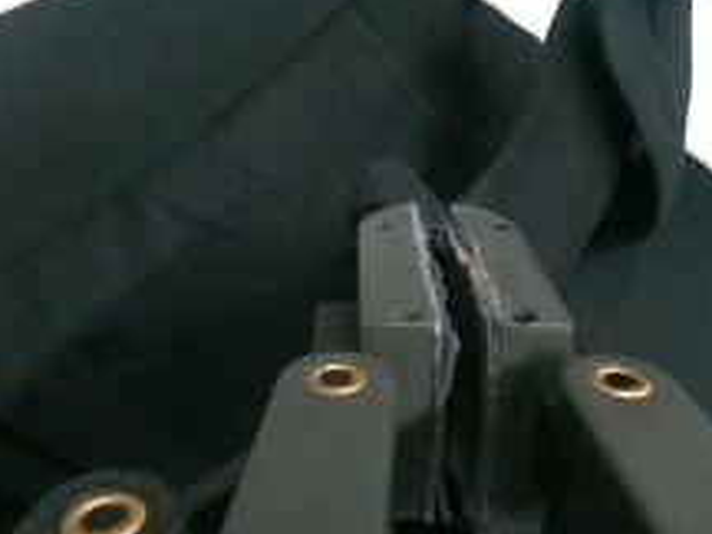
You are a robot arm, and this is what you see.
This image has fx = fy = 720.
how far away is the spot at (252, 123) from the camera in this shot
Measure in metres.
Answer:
0.236 metres.
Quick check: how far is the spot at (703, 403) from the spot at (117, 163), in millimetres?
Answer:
210 millimetres.
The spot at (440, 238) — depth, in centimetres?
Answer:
11.2 centimetres.
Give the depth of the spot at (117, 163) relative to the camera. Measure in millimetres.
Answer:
208 millimetres.
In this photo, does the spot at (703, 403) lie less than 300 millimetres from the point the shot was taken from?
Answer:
Yes.
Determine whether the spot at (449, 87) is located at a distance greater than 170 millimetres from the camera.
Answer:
Yes.
